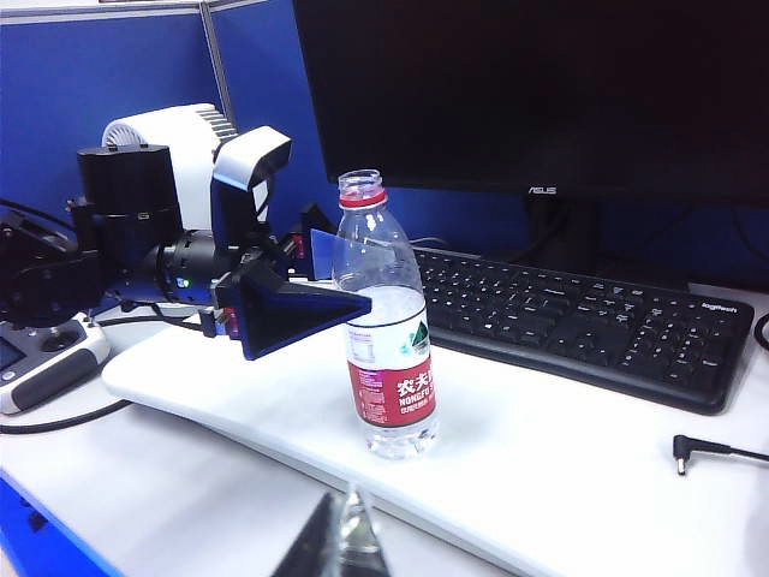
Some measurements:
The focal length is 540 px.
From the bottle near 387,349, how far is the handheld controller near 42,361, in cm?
roughly 51.7 cm
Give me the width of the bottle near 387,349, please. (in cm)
Roughly 5.1 cm.
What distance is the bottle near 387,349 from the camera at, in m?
The depth is 0.378 m.
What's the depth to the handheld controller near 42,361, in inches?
Its depth is about 26.4 in.
